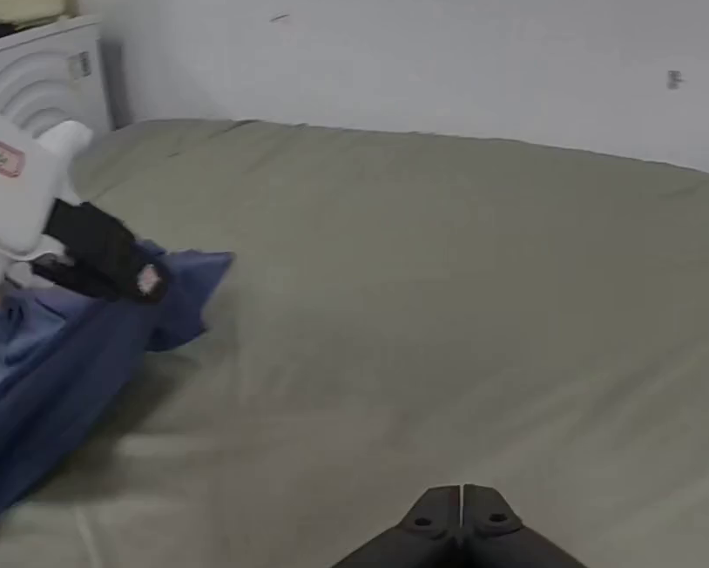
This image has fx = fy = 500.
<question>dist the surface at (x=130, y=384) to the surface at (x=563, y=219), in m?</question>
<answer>0.595 metres</answer>
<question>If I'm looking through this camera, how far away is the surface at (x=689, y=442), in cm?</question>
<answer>31.6 centimetres</answer>
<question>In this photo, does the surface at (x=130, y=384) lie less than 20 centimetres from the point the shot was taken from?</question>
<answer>no</answer>
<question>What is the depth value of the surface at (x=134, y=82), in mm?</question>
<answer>1504 millimetres</answer>
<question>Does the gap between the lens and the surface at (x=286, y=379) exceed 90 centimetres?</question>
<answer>no</answer>
